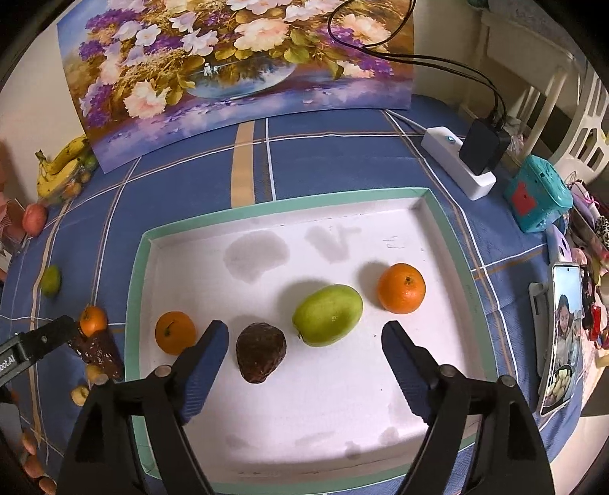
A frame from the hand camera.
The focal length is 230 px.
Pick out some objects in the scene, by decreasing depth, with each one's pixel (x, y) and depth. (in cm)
white power strip: [442, 144], 23.9 cm
orange fruit: [401, 289], 15.4 cm
orange fruit: [175, 332], 15.2 cm
green mango: [327, 315], 14.5 cm
white tray: [337, 416], 14.4 cm
dark brown dried fruit: [260, 347], 14.3 cm

